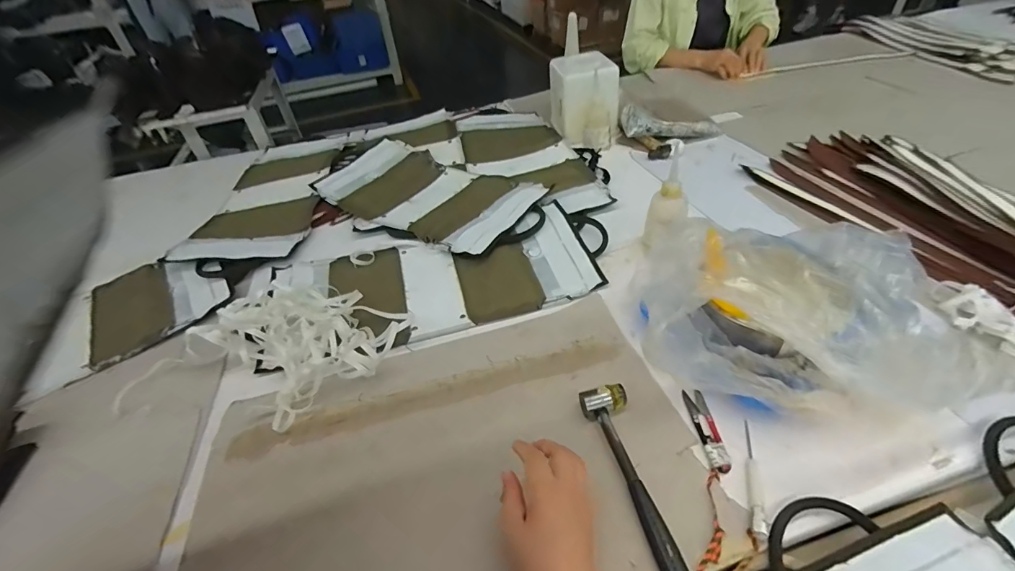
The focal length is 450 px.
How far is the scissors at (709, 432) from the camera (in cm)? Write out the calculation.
Edges: (693, 391), (725, 473)
True size across the view ~ 9.8 cm
Size in the image = sqrt((725 - 693)**2 + (473 - 391)**2) = 88 px
Depth = focal length * true size / size in the image = 450 * 9.8 / 88 = 50.1 cm
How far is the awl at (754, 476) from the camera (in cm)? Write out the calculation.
Edges: (747, 420), (756, 547)
True size across the view ~ 12.7 cm
Size in the image = sqrt((756 - 747)**2 + (547 - 420)**2) = 127 px
Depth = focal length * true size / size in the image = 450 * 12.7 / 127 = 45.0 cm
